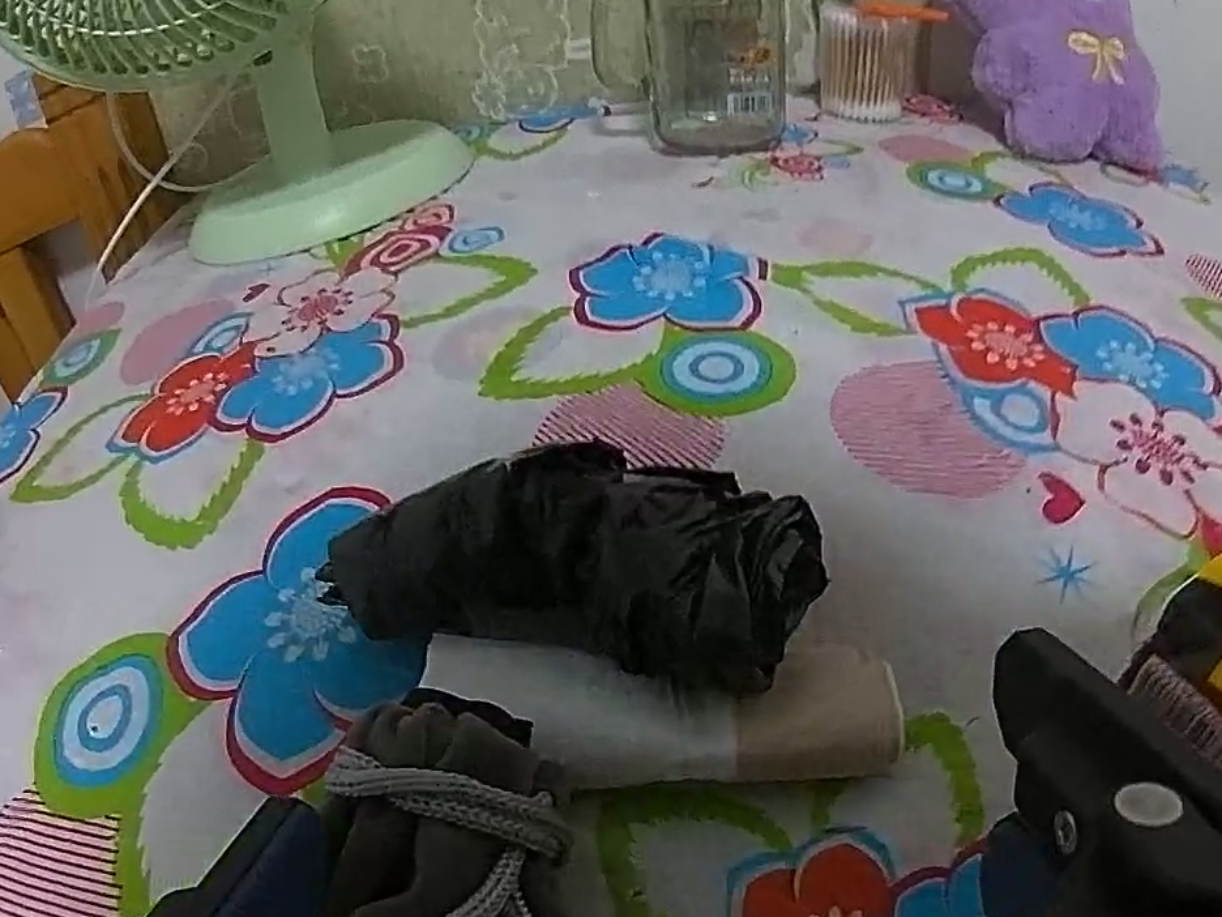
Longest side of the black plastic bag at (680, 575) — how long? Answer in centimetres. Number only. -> 9.2
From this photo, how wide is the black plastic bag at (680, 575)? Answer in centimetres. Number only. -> 3.9
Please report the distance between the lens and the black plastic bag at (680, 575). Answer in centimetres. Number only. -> 14.1
